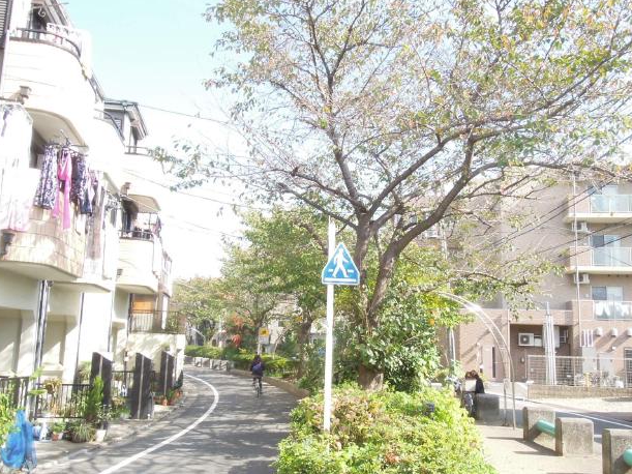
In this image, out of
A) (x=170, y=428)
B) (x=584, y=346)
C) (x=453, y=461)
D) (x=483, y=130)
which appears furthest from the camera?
(x=584, y=346)

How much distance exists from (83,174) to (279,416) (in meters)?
9.82

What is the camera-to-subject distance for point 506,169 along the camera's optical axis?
11.9 m

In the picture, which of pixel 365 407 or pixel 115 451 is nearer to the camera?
pixel 365 407

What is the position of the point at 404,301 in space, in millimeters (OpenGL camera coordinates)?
(1930, -1401, -13385)

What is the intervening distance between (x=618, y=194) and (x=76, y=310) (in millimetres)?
31704

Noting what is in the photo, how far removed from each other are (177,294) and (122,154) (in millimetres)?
40098

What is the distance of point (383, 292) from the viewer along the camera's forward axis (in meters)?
12.4

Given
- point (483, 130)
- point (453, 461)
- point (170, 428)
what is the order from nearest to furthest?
1. point (453, 461)
2. point (483, 130)
3. point (170, 428)

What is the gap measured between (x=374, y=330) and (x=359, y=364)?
0.82 meters

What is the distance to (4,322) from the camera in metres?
15.6

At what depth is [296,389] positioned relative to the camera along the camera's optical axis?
1058 inches

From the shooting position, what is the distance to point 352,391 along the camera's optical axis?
9242mm

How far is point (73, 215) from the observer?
1395 centimetres

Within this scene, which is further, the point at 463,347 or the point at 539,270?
the point at 463,347

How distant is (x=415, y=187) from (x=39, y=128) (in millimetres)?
8613

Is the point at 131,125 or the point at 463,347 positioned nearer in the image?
the point at 131,125

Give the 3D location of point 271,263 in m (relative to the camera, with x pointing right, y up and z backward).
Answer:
(-1.63, -0.97, -22.95)

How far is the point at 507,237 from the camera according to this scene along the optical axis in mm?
17743

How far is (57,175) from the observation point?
41.6 ft

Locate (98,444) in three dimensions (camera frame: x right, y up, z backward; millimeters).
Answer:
(-4521, -4324, -13063)

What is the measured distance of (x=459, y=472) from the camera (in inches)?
264

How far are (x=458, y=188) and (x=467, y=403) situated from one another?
9.45 metres
